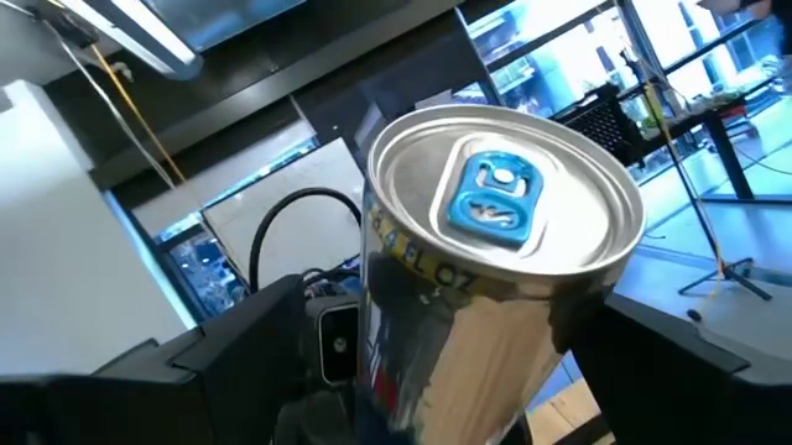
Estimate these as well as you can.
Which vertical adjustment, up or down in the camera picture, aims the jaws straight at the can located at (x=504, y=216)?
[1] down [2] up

[2] up

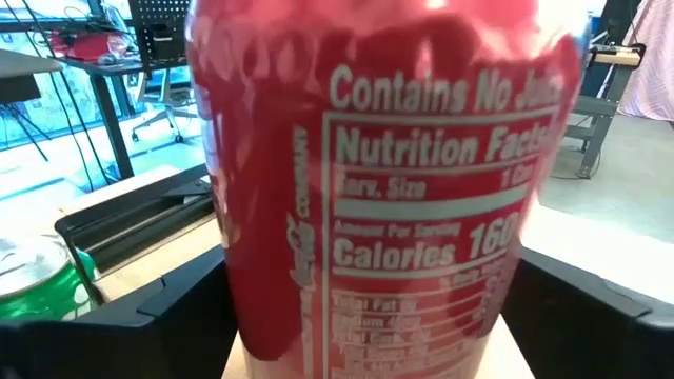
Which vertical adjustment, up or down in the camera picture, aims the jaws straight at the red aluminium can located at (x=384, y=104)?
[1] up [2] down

[1] up

